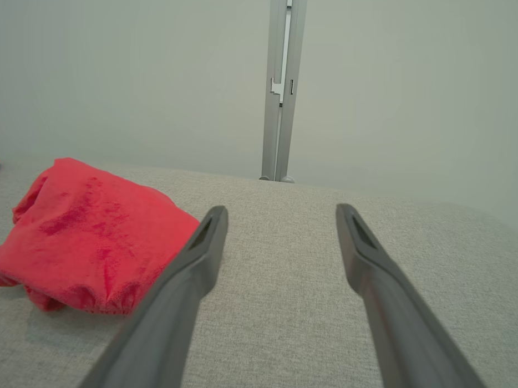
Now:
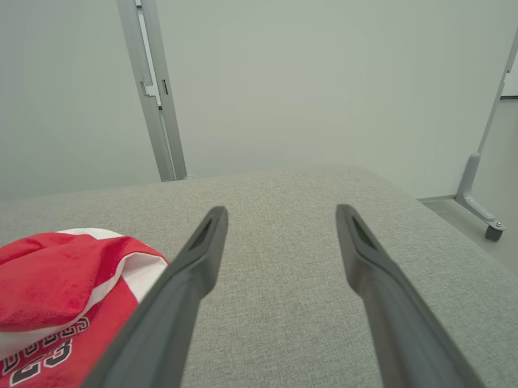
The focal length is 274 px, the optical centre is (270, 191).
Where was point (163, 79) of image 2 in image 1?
[292, 79]
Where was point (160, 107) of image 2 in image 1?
[281, 105]
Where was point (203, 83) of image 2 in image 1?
[329, 90]
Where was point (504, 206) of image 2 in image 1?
out of view
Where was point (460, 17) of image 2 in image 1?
out of view
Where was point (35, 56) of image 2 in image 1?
[186, 40]
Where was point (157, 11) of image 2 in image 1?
[305, 13]
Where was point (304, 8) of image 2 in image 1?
[462, 28]
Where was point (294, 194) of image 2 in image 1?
[424, 234]
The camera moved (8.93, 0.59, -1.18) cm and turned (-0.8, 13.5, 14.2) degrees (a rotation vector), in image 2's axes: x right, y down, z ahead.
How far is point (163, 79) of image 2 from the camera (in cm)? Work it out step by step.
In image 1: (292, 79)
Lens distortion: small
Corrected for the turn = (292, 79) rotated by (0.8, -13.5, -14.2) degrees = (198, 78)
Shift in x = 198 - 163 = 35 px
Pixels from centre = 198 - 270 = -72 px
Depth = (focal length * move right - pixels from centre * move ahead) / shift = (274 * 8.93 - (-72) * (-1.18)) / 35 = (2446.82 - 84.96) / 35 = 2361.86 / 35 = 67.5 cm
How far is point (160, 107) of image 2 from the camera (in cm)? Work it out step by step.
In image 1: (281, 105)
Lens distortion: small
Corrected for the turn = (281, 105) rotated by (0.8, -13.5, -14.2) degrees = (193, 106)
Shift in x = 193 - 160 = 33 px
Pixels from centre = 193 - 270 = -77 px
Depth = (focal length * move right - pixels from centre * move ahead) / shift = (274 * 8.93 - (-77) * (-1.18)) / 33 = (2446.82 - 90.86) / 33 = 2355.96 / 33 = 71.4 cm
